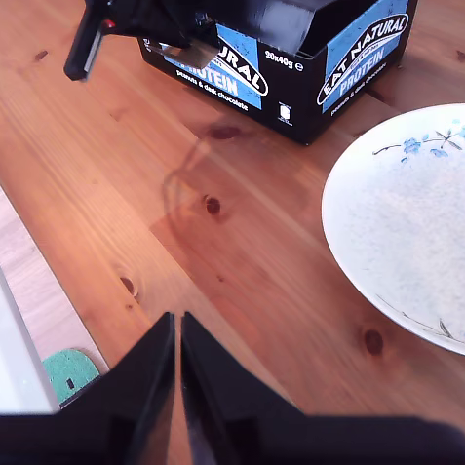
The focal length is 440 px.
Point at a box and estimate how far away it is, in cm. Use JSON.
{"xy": [351, 38], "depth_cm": 33.0}
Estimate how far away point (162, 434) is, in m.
0.10
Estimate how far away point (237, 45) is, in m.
0.35
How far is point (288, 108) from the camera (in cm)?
36.0
